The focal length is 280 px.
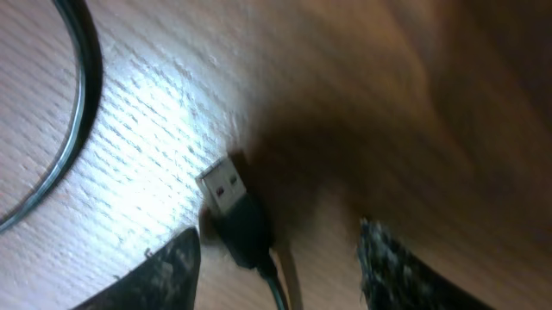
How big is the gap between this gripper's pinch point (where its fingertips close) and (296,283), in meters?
0.020

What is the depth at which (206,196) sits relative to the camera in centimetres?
8.8

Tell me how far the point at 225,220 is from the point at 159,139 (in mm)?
33

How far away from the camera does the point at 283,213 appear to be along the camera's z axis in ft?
0.310

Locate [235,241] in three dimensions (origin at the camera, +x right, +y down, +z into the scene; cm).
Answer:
(-1.2, 2.9, 9.2)

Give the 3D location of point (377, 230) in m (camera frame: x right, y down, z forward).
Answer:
(0.032, 0.024, 0.086)

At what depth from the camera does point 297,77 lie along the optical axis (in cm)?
7.7

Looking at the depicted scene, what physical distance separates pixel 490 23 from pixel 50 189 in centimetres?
14.1

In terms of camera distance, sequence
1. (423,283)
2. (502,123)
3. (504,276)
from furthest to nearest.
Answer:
(504,276), (502,123), (423,283)

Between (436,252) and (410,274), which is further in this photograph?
(436,252)

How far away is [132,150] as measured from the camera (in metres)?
0.088

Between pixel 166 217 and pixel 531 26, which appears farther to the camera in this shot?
pixel 166 217

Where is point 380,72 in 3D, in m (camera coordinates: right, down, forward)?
(0.029, -0.022, 0.076)

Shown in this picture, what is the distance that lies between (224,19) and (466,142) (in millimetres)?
77

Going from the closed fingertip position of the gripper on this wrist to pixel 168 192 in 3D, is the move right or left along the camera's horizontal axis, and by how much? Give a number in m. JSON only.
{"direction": "left", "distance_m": 0.035}

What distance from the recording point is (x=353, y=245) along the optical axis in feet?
0.322

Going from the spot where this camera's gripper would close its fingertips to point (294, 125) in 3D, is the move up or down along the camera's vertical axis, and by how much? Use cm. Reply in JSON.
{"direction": "up", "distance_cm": 4.3}

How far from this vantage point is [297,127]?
0.083 metres

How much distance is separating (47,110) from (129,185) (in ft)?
0.108

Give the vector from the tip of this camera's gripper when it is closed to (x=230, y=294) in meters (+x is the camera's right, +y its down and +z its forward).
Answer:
(-0.017, 0.021, 0.015)

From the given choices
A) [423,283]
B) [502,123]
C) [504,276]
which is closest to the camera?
[423,283]

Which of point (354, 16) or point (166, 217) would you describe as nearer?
point (354, 16)

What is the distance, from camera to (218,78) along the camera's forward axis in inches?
3.08

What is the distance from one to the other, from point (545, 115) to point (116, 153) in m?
0.128

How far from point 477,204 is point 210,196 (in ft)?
0.281

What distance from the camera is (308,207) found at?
0.306 feet

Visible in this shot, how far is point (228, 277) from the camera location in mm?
106
